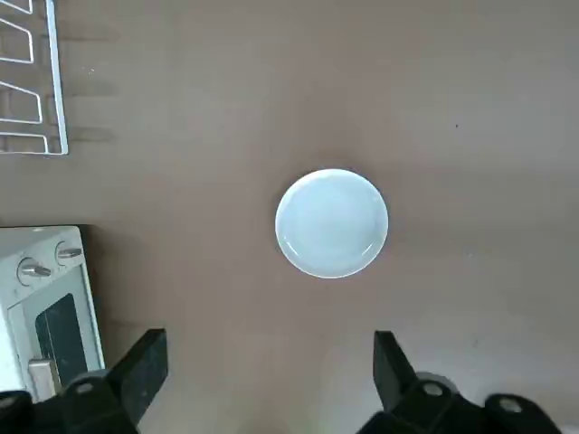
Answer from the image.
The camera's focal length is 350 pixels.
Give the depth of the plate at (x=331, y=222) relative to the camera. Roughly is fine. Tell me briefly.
Around 60 cm.
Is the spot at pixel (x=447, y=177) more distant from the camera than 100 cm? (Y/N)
N
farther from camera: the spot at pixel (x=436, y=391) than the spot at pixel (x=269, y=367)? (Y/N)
N
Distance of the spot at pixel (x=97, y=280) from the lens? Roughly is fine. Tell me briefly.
Approximately 63 cm.
